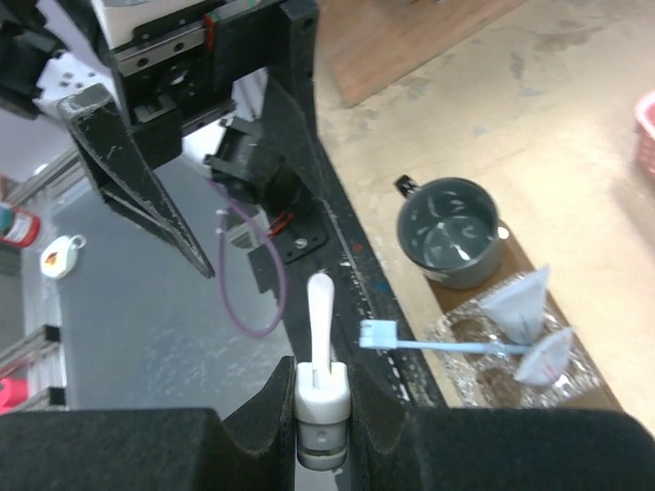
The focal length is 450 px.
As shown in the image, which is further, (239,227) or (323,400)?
(239,227)

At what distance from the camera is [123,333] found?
68.0 cm

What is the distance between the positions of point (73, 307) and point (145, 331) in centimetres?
18.5

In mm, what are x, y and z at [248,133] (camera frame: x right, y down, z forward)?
(-89, -126, 503)

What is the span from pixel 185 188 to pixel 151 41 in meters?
0.530

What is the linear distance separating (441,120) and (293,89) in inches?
13.72

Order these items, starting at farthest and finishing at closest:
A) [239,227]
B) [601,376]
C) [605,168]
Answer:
[239,227] > [605,168] > [601,376]

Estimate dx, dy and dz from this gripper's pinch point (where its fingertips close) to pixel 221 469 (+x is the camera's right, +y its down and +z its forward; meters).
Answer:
(-0.008, -0.019, -0.108)

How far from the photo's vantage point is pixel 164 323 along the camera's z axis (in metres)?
0.649

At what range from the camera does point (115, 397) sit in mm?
648

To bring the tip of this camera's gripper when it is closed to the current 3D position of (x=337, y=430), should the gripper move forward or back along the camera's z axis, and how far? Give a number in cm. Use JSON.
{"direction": "back", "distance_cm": 3.0}

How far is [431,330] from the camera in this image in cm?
38.4

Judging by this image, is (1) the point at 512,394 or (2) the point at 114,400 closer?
(1) the point at 512,394

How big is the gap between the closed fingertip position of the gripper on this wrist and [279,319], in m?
0.428

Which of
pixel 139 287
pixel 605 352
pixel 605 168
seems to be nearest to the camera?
pixel 605 352

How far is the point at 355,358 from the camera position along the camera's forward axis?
512mm

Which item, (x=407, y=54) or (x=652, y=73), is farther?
(x=407, y=54)

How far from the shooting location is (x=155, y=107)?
25.0cm

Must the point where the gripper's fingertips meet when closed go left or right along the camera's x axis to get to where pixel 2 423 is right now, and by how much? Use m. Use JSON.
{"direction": "left", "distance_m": 0.023}

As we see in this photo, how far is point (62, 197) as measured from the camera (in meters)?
0.874

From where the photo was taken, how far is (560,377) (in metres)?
0.322

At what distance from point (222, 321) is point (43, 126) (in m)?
0.612

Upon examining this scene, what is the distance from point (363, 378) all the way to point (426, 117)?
51.8 cm

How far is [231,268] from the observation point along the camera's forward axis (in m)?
0.628

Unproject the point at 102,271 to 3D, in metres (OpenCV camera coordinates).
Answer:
(-0.376, 0.044, 0.743)

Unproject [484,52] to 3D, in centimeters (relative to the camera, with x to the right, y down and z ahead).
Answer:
(20.1, -24.7, 56.5)

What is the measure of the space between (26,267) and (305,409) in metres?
0.919
